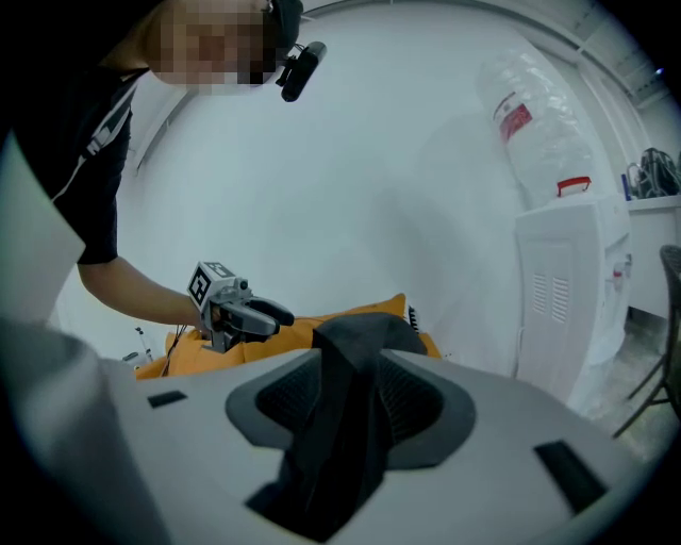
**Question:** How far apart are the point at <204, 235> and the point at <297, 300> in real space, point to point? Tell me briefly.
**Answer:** 69.6 centimetres or so.

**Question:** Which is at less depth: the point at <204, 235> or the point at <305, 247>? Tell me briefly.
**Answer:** The closer one is the point at <305, 247>.

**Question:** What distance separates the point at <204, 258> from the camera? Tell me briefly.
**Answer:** 76.6 centimetres, roughly.

